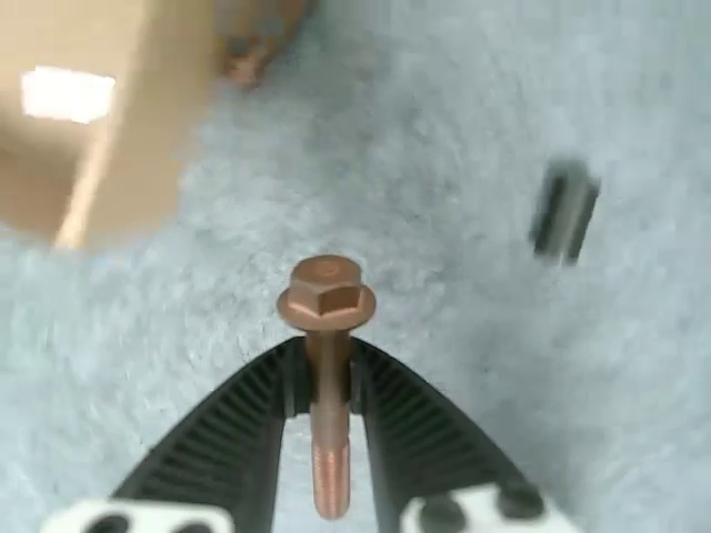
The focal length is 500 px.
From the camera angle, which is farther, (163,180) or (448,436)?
(163,180)

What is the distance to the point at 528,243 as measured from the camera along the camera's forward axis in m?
0.224

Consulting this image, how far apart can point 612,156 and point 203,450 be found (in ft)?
0.655

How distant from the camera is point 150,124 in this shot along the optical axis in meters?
0.186

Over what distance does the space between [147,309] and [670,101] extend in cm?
25.3

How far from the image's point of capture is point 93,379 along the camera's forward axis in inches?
10.30

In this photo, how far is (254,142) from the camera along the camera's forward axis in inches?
8.91

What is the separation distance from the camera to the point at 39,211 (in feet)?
0.652

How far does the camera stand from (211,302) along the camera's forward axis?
0.246 meters

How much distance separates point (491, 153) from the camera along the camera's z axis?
0.713 ft

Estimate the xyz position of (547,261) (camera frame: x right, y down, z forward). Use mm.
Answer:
(87, -2, 225)

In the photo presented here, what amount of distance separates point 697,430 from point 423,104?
198 millimetres

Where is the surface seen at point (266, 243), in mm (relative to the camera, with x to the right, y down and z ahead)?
(-41, -11, 236)

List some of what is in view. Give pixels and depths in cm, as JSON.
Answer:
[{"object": "copper bolt", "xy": [326, 298], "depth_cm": 11.4}]

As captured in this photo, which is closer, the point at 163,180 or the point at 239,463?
the point at 239,463

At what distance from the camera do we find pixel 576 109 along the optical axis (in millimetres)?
210

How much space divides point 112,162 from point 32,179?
77 millimetres

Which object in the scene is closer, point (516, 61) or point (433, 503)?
point (433, 503)
